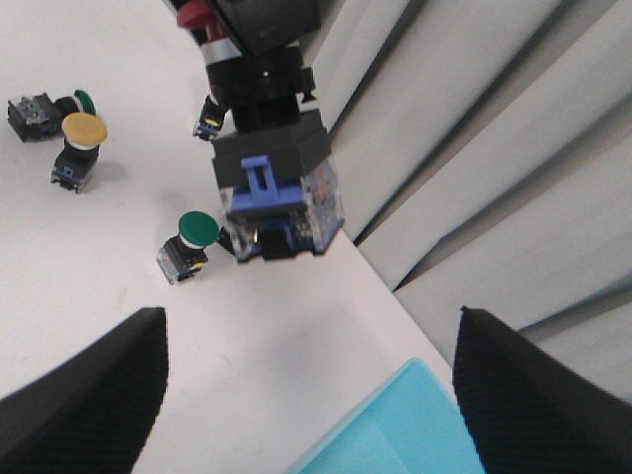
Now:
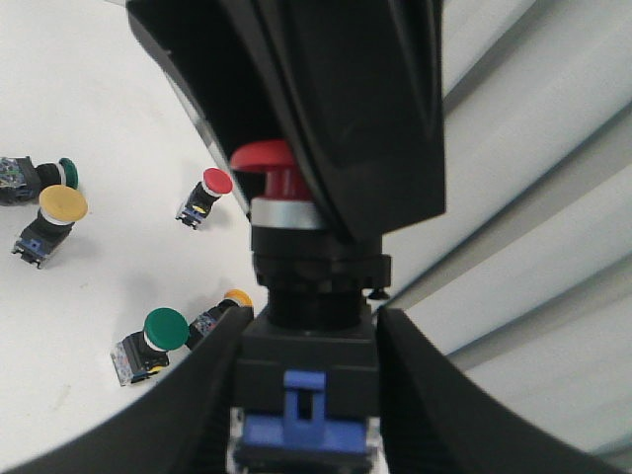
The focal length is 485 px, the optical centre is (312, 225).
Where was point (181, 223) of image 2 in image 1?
[198, 139]
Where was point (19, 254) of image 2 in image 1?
[57, 183]
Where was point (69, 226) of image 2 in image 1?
[95, 150]
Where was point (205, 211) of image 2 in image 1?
[219, 124]
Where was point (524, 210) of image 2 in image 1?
[525, 68]
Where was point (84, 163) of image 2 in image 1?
[98, 93]
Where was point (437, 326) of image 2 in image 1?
[451, 197]
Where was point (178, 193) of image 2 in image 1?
[191, 111]
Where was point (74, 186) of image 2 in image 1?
[92, 113]
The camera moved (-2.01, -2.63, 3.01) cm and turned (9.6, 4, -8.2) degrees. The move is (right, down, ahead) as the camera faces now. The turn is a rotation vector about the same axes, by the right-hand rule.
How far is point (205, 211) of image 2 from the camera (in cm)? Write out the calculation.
In image 1: (219, 124)
Lens distortion: small
Corrected for the turn = (219, 124) rotated by (-9.6, -4, 8.2) degrees = (196, 191)
Disparity in y = 191 - 211 = -20 px
Pixels from centre = 191 - 225 = -34 px
Depth = (focal length · move down - pixels from centre · move ahead) / disparity = (485 · (-2.63) - (-34) · 3.01) / (-20) = (-1275.55 - (-102.34)) / (-20) = -1173.21 / (-20) = 58.7 cm
